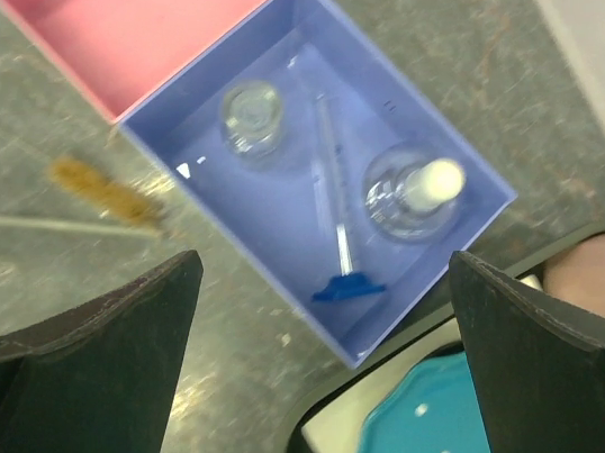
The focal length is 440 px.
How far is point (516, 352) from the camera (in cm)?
9.7
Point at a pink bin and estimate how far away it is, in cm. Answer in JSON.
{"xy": [120, 7], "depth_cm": 36.2}
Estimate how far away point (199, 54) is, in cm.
29.7
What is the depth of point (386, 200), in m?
0.347
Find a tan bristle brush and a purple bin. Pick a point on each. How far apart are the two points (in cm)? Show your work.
Tan bristle brush: pixel (75, 175), depth: about 33.0 cm
Purple bin: pixel (298, 38), depth: about 38.0 cm
Gap across the image: about 20.5 cm
Depth gap = 38.0 - 33.0 = 5.0 cm
Distance = sqrt(gap across the image^2 + depth gap^2) = sqrt(20.5^2 + 5.0^2) = 21.1 cm
